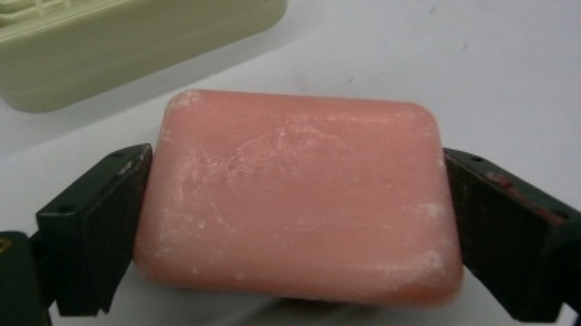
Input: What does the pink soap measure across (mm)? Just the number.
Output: 47
